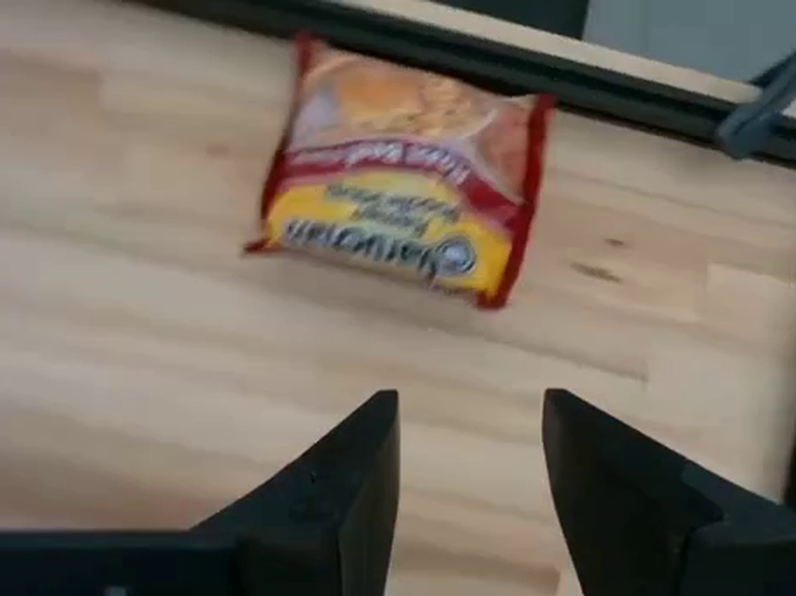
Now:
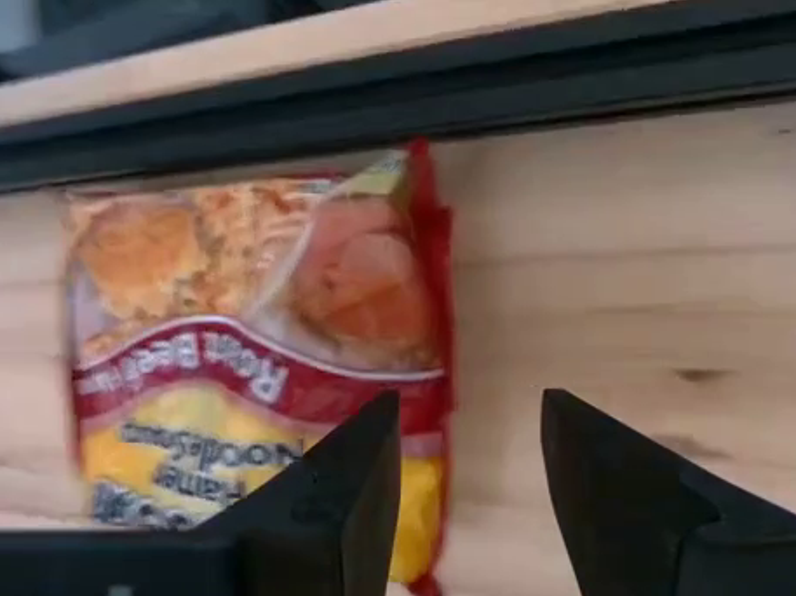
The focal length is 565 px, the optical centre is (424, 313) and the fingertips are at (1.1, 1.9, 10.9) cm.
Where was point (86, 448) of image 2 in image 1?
[281, 198]
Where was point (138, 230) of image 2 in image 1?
[381, 79]
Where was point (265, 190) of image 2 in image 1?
[464, 87]
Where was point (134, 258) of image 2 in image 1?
[370, 93]
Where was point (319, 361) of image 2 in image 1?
[487, 171]
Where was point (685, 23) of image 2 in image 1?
[651, 89]
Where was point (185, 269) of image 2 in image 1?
[405, 109]
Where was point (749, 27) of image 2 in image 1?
[670, 100]
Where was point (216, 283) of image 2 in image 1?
[424, 122]
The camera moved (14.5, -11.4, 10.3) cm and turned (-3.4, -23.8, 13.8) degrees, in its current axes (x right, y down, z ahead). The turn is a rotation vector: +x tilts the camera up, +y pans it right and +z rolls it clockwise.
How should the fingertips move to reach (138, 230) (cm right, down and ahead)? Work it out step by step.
Match in image 1: (381, 79)
Lens distortion: small
Without the rotation = (381, 79) rotated by (3.4, 23.8, -13.8) degrees = (558, 18)
Parallax in x = 558 - 138 = 420 px
Pixels from centre = 558 - 424 = 134 px
Depth = (focal length * move right - pixels from centre * move ahead) / parallax = (565 * 14.5 - 134 * 10.3) / 420 = (8192.5 - 1380.2) / 420 = 6812.3 / 420 = 16.2 cm
Right of the camera = (x - centre x) * depth / focal length = (138 - 424) * 16.2 / 565 = -8.2 cm
Down from the camera = (y - centre y) * depth / focal length = (230 - 313) * 16.2 / 565 = -2.4 cm
From the fingertips = (right, down, depth) - fingertips = (-8.2, -2.4, 16.2) - (1.1, 1.9, 10.9) = (-9.3, -4.3, 5.3) cm
Is that point where the fingertips would close? no
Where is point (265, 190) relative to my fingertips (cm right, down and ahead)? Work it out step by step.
Match in image 1: (464, 87)
Lens distortion: small
Without the rotation = (464, 87) rotated by (3.4, 23.8, -13.8) degrees = (653, -14)
Parallax in x = 653 - 265 = 388 px
Pixels from centre = 653 - 424 = 229 px
Depth = (focal length * move right - pixels from centre * move ahead) / parallax = (565 * 14.5 - 229 * 10.3) / 388 = (8192.5 - 2358.7) / 388 = 5833.8 / 388 = 15.0 cm
Right of the camera = (x - centre x) * depth / focal length = (265 - 424) * 15.0 / 565 = -4.2 cm
Down from the camera = (y - centre y) * depth / focal length = (190 - 313) * 15.0 / 565 = -3.3 cm
From the fingertips = (right, down, depth) - fingertips = (-4.2, -3.3, 15.0) - (1.1, 1.9, 10.9) = (-5.3, -5.2, 4.1) cm
Is that point where the fingertips would close? no
